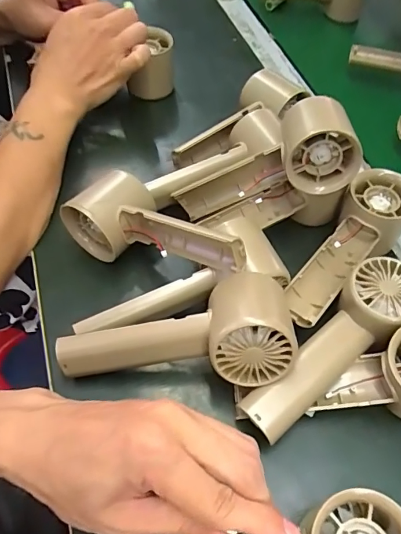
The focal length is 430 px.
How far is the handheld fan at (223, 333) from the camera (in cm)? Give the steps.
Edge pixels: (63, 374), (289, 311)
Real size ≈ 15.6 cm
Apparent size = √((289 − 63)² + (374 − 311)²) = 235 px
Distance from the camera = focal length × real size / apparent size = 430 × 15.6 / 235 = 28.5 cm
